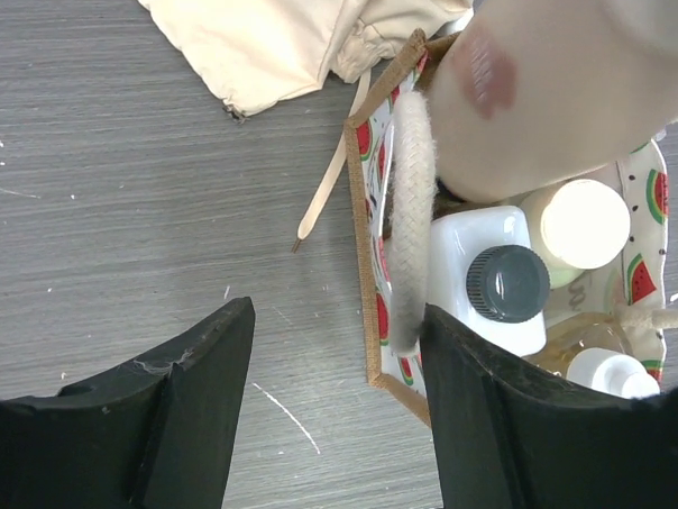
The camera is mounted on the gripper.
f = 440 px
Query: Find the depth of the point at (528, 476). (Unit: cm) Digits only.
Result: 6.5
Query: Find the depth of the point at (95, 171). (Unit: cm) Digits only.
Result: 34.1
Query: i need the depth for the point at (542, 223)
(Unit: cm) Digits only.
Result: 22.6
Query: Tell me the distance from the camera to the point at (130, 384). (Unit: cm) Digits only.
Result: 7.7
Query: Of the point at (644, 357) and the point at (362, 300), which is a longer way from the camera?
Result: point at (362, 300)
